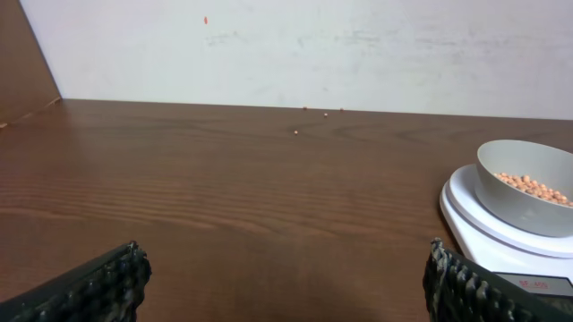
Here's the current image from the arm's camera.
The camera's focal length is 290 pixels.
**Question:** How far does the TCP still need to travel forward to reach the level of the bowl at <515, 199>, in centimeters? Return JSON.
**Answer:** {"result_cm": 14.7}

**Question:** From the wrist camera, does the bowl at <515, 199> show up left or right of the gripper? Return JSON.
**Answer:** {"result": "right"}

